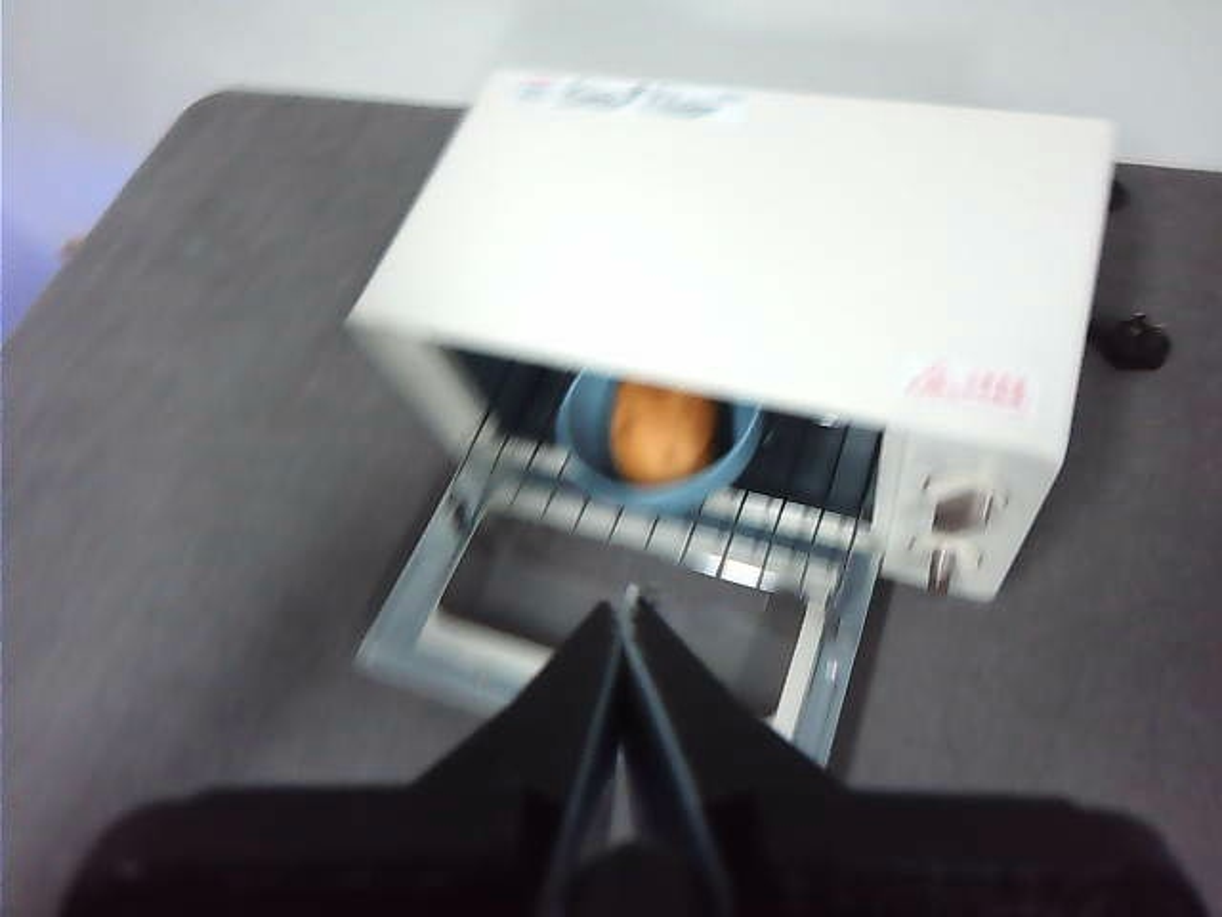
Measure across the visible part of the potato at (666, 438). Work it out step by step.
True size ≈ 6.1 cm
Edge pixels: (609, 429), (715, 446)
Apparent size = sqrt((715 - 609)^2 + (446 - 429)^2) = 107 px
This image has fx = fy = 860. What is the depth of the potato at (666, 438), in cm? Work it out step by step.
Depth = focal length * true size / apparent size = 860 * 6.1 / 107 = 49.0 cm
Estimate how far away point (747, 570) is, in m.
0.55
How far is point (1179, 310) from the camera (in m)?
0.60
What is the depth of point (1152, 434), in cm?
55.9
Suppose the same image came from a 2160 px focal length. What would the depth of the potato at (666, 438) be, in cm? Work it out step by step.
Depth = focal length * true size / apparent size = 2160 * 6.1 / 107 = 123.1 cm
